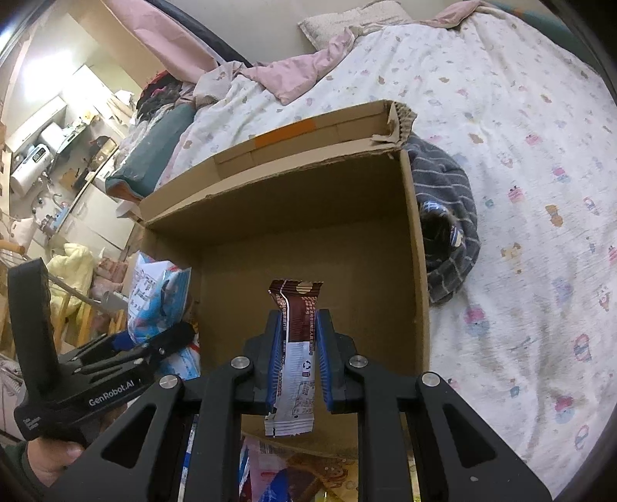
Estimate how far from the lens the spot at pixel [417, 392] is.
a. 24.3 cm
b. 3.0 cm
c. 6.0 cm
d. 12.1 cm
c. 6.0 cm
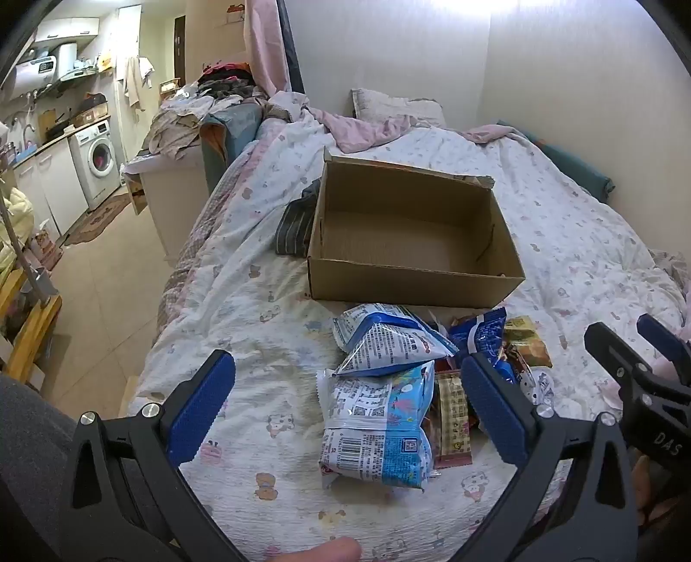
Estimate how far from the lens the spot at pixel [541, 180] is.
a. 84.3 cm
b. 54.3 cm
a. 84.3 cm
